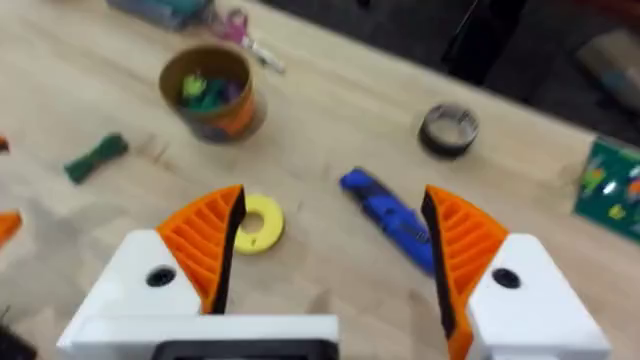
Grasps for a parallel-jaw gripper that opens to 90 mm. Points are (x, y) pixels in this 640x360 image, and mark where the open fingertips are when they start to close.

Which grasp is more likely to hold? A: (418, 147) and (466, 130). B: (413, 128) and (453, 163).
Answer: B

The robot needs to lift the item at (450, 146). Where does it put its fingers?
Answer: [[417, 126], [468, 152]]

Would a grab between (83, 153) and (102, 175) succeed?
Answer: Yes

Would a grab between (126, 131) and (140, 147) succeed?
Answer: No

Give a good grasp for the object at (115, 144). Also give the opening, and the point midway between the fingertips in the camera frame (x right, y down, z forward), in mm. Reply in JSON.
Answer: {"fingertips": [[87, 149], [103, 175]], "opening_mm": 61, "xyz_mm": [-366, -20, 584]}

